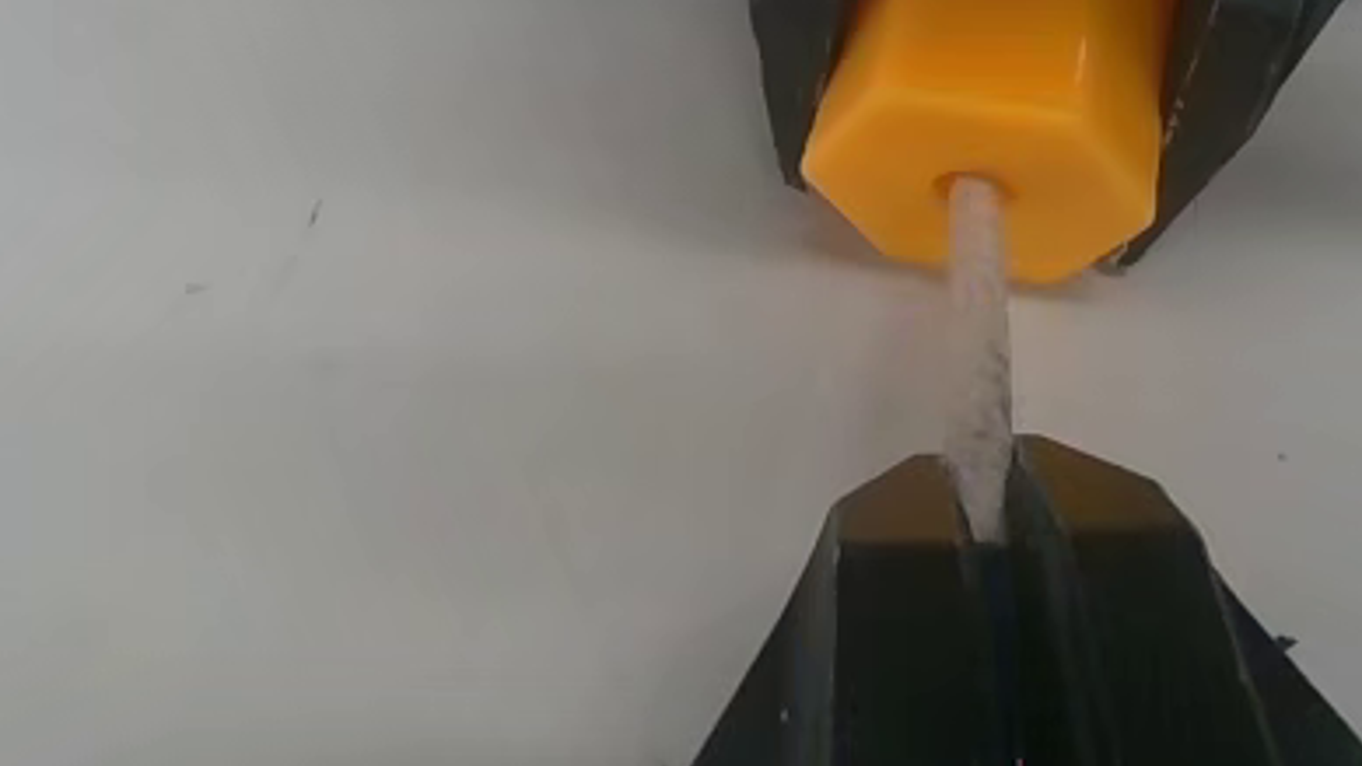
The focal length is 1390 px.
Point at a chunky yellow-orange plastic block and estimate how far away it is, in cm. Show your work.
Location: (999, 61)
Edge pixels: (850, 32), (1160, 89)
Size in pixels = √((1160 − 850)² + (89 − 32)²) = 315 px
True size ≈ 2.8 cm
Distance from the camera = focal length × true size / size in pixels = 1390 × 2.8 / 315 = 12.4 cm
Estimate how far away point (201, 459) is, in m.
0.126
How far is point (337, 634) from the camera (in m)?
0.119
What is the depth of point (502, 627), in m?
0.119
